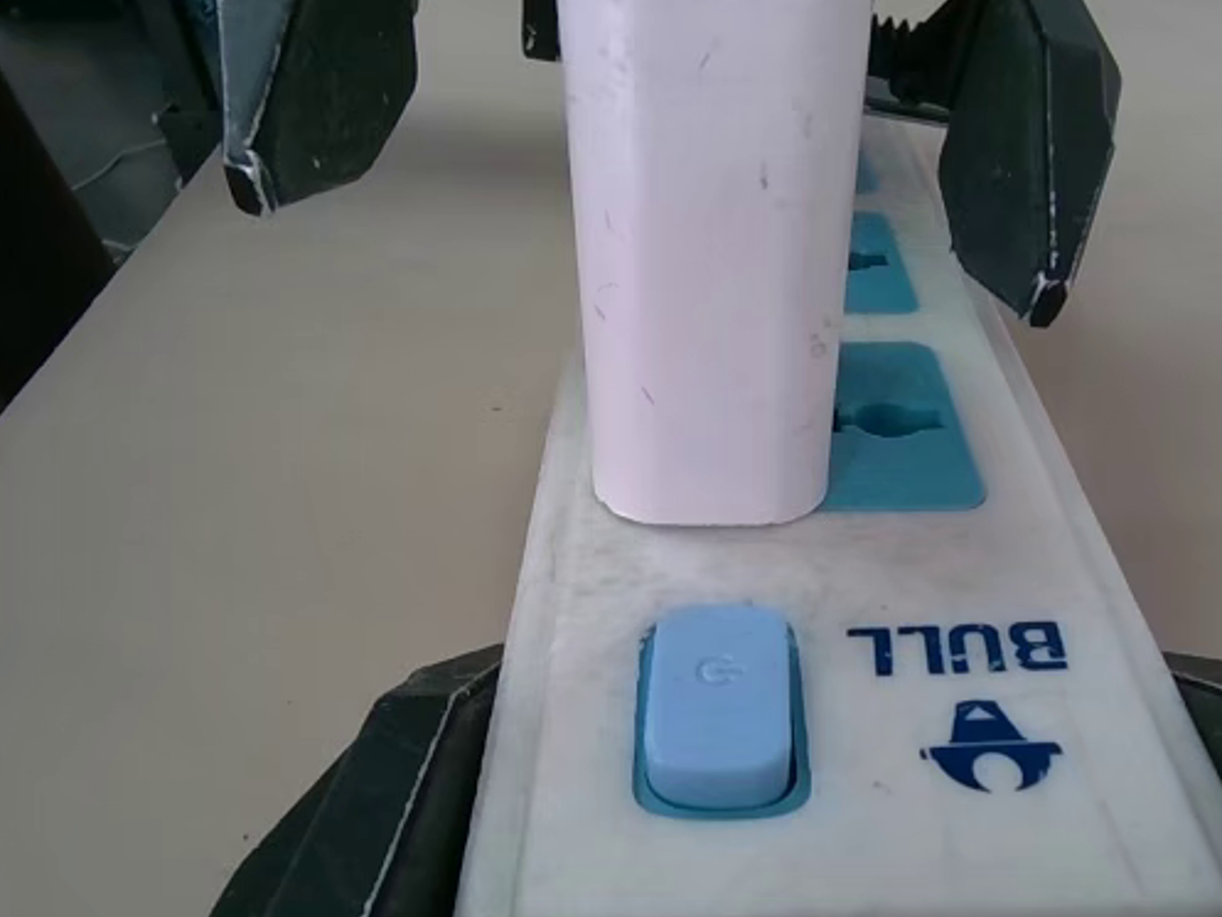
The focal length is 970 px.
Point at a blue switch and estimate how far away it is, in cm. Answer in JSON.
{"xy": [716, 731], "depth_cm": 6.9}
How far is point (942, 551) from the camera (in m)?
0.088
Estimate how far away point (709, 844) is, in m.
0.067
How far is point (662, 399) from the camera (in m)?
0.081
